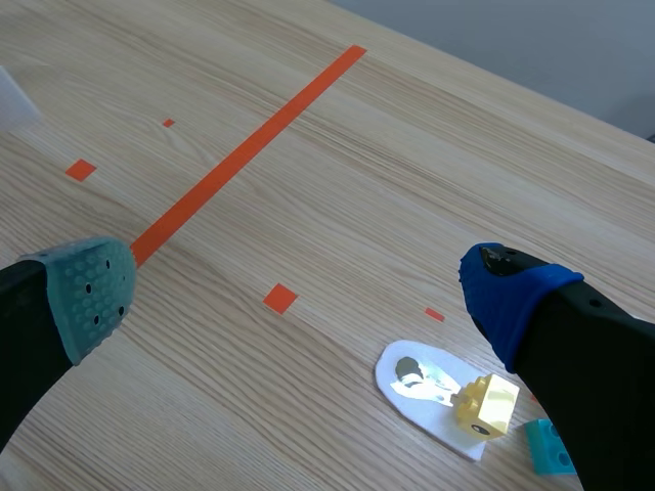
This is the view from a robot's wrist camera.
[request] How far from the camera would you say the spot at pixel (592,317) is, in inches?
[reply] 2.8 inches
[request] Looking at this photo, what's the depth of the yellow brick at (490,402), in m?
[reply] 0.248 metres
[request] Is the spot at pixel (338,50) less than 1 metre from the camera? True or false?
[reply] True
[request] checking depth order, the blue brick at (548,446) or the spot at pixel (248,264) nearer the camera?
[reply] The blue brick at (548,446)
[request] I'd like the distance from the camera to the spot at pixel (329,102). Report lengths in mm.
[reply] 432 millimetres
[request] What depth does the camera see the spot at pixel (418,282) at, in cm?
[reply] 32.9 centimetres
